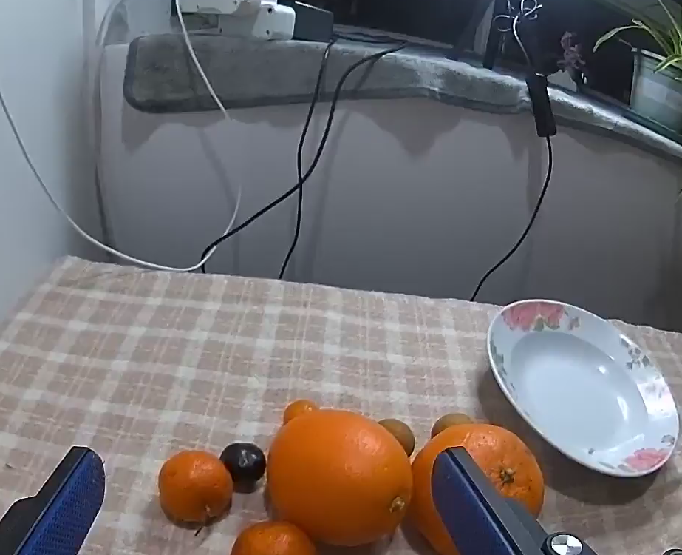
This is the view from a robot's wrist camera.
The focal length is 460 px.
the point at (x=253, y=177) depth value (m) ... 0.493
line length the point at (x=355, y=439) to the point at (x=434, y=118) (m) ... 0.378
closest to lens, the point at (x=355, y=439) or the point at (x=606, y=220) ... point at (x=355, y=439)
